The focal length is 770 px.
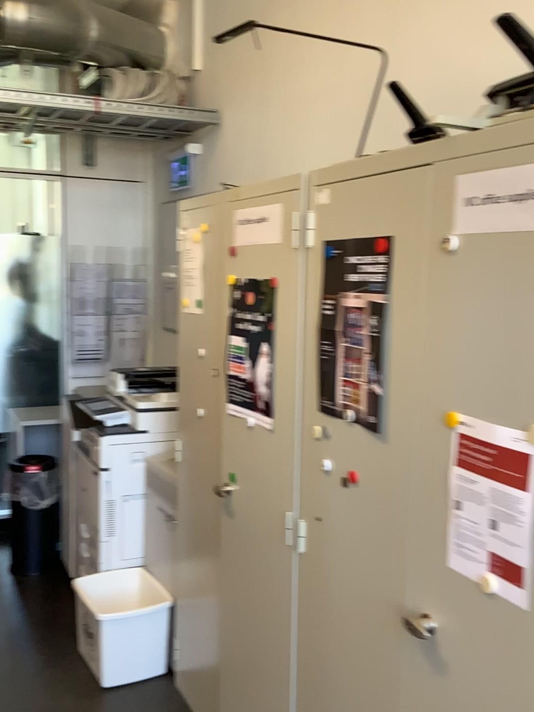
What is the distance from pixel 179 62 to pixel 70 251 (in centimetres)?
131

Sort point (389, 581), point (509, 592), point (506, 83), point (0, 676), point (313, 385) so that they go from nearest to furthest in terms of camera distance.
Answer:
point (509, 592)
point (506, 83)
point (389, 581)
point (313, 385)
point (0, 676)

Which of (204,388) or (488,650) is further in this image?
(204,388)

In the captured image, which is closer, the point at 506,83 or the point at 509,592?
the point at 509,592

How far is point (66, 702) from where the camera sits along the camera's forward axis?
113 inches

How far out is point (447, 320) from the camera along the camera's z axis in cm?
144

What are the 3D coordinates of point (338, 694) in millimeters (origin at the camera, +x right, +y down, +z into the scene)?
(171, 804, 1837)

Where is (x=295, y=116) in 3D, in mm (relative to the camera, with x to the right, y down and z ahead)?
(108, -917, 2992)

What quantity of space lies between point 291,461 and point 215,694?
105 centimetres

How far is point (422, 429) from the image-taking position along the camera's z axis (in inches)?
59.9

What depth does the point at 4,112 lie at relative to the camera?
12.0ft

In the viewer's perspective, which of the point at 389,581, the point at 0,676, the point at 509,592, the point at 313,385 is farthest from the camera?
the point at 0,676

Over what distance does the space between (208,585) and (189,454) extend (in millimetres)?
446

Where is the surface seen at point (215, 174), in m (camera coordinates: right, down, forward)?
(-0.25, -0.88, 3.79)

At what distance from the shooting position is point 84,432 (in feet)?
11.4

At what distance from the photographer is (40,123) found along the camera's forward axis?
383 centimetres

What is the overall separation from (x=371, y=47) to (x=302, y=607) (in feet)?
5.76

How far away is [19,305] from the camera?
4710 mm

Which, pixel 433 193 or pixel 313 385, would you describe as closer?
pixel 433 193

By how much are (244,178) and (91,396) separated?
4.13 ft

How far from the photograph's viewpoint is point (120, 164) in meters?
4.75

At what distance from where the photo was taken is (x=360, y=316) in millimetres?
1697

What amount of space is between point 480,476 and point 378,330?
42cm
